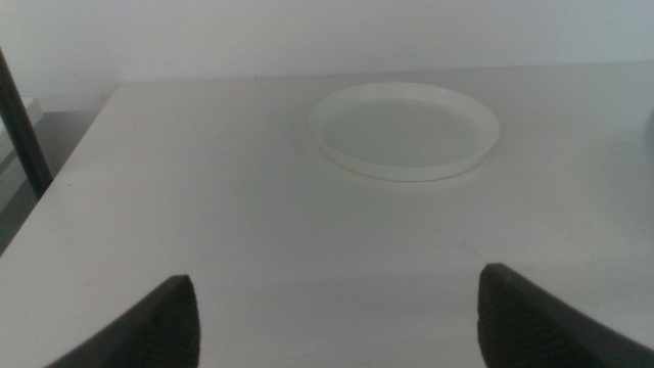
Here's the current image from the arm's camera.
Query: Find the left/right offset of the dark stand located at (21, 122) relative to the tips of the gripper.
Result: left: 9.9 in
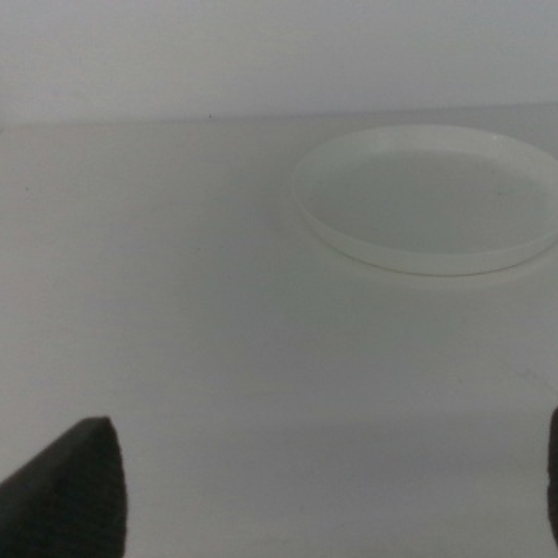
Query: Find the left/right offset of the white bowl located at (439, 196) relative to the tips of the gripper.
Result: right: 3.1 in
